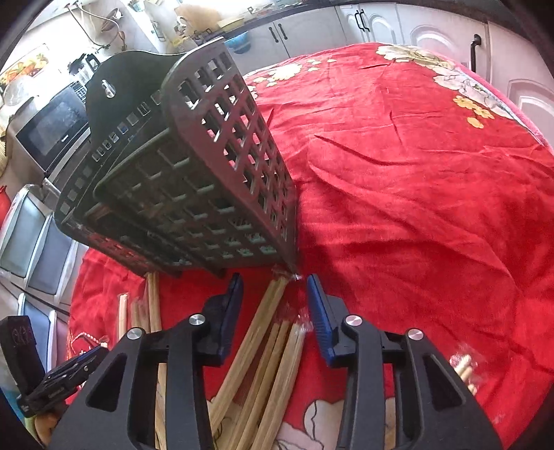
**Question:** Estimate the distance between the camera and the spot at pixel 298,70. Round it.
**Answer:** Roughly 29 centimeters.

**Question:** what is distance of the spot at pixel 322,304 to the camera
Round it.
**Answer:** Close to 9 centimeters.

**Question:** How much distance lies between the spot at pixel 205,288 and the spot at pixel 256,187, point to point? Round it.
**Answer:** Best guess: 10 centimeters.

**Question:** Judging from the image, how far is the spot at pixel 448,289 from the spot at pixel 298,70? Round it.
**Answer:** 37 centimeters or so.

